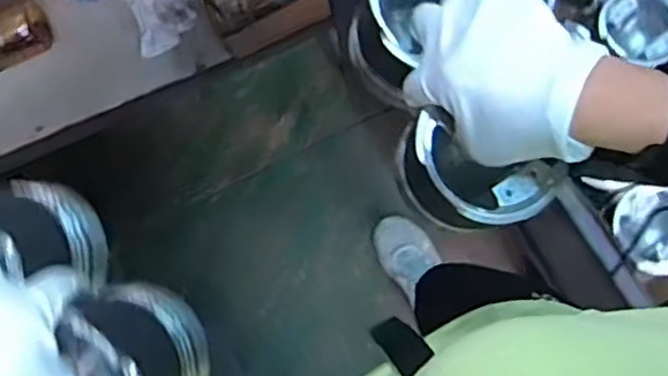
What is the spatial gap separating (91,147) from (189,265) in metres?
0.30

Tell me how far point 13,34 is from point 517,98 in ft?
3.03

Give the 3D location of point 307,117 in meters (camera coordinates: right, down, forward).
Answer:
(-0.052, -0.144, 1.465)

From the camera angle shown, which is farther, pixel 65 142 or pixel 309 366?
pixel 309 366

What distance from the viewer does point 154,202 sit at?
1476 millimetres

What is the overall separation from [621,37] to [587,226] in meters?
0.24

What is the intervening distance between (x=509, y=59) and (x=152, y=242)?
1.17 m

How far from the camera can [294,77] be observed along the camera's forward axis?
145.4 cm

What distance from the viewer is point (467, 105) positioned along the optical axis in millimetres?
416

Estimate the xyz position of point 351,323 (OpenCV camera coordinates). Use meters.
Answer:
(0.036, 0.261, 1.423)

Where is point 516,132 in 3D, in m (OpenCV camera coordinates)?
(0.105, -0.032, 0.410)

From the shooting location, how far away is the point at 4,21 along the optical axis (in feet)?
3.58

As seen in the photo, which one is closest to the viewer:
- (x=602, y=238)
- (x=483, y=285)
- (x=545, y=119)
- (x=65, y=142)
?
(x=545, y=119)

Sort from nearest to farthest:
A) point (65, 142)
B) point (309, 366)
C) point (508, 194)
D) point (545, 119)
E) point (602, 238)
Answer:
point (545, 119)
point (508, 194)
point (602, 238)
point (65, 142)
point (309, 366)

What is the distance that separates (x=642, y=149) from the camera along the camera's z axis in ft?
1.29

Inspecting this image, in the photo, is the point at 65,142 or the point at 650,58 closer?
the point at 650,58

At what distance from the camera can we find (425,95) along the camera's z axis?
1.433 ft

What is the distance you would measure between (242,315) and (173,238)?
206mm

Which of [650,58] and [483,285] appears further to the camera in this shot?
[483,285]

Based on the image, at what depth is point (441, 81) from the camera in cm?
41.9

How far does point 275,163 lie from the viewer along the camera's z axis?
1.48m

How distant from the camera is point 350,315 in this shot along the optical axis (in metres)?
1.43

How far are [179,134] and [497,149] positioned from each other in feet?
3.69
